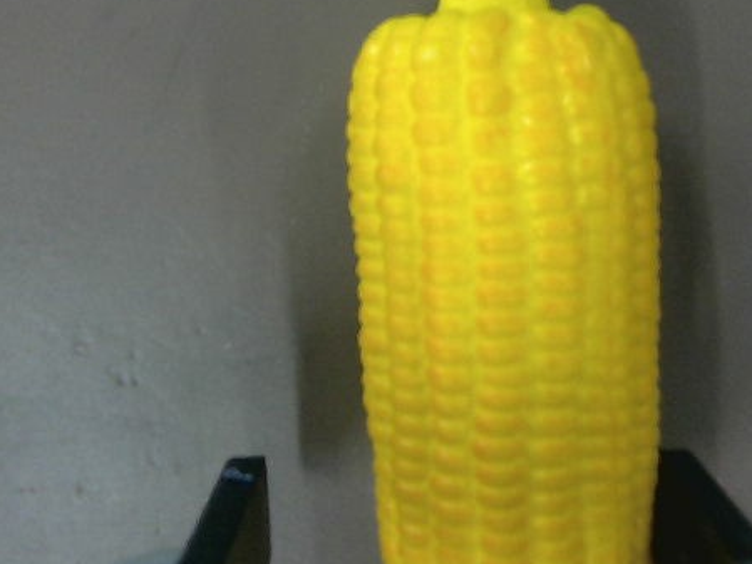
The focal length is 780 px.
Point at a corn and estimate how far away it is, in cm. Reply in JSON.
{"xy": [504, 173], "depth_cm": 11.0}
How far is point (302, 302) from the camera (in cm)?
15.7
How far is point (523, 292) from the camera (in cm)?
11.2
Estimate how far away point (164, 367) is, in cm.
15.9
